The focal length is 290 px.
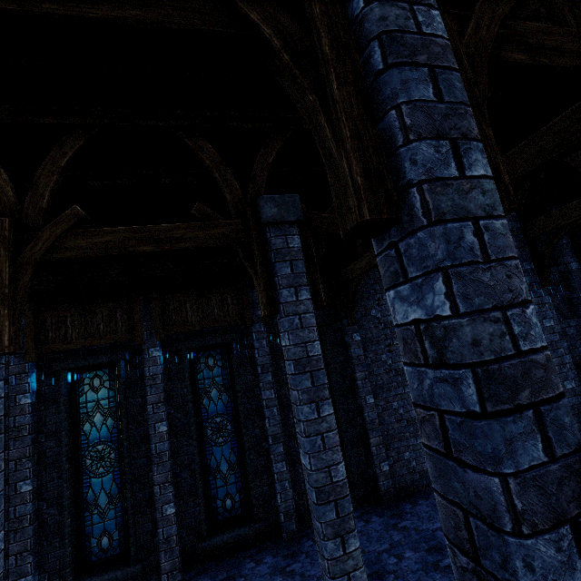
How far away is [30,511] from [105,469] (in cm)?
151

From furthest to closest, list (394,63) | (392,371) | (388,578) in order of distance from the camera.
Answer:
(392,371) > (388,578) > (394,63)

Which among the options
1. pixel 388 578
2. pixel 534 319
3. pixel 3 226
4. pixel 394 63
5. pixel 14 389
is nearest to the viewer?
pixel 534 319

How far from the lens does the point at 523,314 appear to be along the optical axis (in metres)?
1.26

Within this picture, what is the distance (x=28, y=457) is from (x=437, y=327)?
9.56 metres

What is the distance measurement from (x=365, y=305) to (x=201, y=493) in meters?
7.18

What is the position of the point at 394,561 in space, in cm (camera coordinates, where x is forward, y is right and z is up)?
(639, 229, -596)

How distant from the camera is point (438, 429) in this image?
1.35 metres

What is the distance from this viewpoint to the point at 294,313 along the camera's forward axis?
419 centimetres

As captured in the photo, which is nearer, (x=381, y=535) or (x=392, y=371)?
(x=381, y=535)

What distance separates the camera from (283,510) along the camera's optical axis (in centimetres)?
781

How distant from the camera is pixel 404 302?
1470 mm

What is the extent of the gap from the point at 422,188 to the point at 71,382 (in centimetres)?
956

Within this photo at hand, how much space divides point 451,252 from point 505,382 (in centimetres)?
56

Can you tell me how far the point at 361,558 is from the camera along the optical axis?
12.1ft

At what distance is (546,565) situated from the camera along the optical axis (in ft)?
3.38

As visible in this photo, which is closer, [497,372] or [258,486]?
[497,372]

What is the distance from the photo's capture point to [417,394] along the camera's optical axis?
146 centimetres

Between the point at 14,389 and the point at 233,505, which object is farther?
the point at 233,505

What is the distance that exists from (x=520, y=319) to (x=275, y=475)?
27.7ft

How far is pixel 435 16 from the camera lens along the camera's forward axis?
5.08ft

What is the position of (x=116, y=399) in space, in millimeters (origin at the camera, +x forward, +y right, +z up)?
(7926, -4743, -2985)

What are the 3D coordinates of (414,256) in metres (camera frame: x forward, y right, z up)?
(1.35, 0.58, 0.16)
